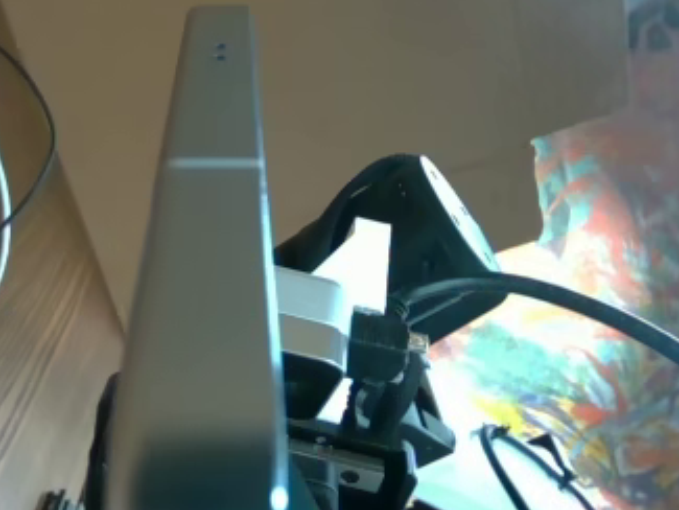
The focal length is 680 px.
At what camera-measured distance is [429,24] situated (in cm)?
89.4

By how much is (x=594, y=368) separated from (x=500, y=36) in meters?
2.705

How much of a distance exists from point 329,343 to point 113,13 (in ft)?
2.668

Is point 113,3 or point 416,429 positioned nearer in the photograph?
point 416,429

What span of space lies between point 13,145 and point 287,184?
0.376 meters

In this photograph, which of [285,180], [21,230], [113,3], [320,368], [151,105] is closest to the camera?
[320,368]

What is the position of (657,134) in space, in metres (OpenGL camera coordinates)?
(1.210, 0.473, -2.858)

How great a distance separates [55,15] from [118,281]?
404 millimetres

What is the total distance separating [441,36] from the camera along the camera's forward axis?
2.960 feet

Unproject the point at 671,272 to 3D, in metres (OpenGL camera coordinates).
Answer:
(1.351, -0.068, -3.090)

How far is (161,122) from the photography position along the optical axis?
91.2 centimetres

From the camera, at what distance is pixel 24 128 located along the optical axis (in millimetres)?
805

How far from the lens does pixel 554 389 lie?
3.360m

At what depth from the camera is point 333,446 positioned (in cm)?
22.2

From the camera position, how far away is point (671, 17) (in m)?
2.687

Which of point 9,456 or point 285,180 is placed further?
point 285,180

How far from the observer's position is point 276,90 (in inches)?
35.64

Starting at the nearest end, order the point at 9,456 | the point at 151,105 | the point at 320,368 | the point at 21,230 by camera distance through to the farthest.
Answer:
the point at 320,368
the point at 9,456
the point at 21,230
the point at 151,105

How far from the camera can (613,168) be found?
2904mm

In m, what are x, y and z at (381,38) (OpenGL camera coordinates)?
(0.051, 0.282, -0.893)

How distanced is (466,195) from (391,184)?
751 mm

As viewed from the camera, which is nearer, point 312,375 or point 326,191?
point 312,375

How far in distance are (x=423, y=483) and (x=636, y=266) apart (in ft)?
9.631
